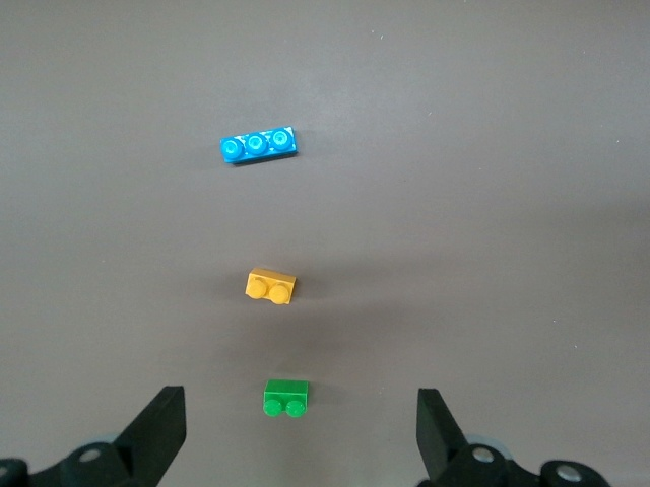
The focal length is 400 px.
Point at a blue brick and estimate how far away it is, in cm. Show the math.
Location: (276, 142)
Edges: (221, 153), (295, 139)
Size in pixels = √((295 - 221)² + (153 - 139)²) = 75 px
Actual size ≈ 9.4 cm
Depth = focal length × actual size / size in pixels = 400 × 9.4 / 75 = 50.1 cm
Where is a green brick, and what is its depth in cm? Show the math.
Location: (282, 395)
Edges: (264, 397), (307, 399)
Size in pixels = √((307 - 264)² + (399 - 397)²) = 43 px
Actual size ≈ 6.2 cm
Depth = focal length × actual size / size in pixels = 400 × 6.2 / 43 = 57.7 cm
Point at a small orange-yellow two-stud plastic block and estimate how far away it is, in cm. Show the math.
Location: (274, 286)
Edges: (248, 281), (292, 291)
Size in pixels = √((292 - 248)² + (291 - 281)²) = 45 px
Actual size ≈ 6.0 cm
Depth = focal length × actual size / size in pixels = 400 × 6.0 / 45 = 53.3 cm
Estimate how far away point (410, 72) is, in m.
0.526
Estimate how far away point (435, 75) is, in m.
0.527
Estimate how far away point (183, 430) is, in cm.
22.2
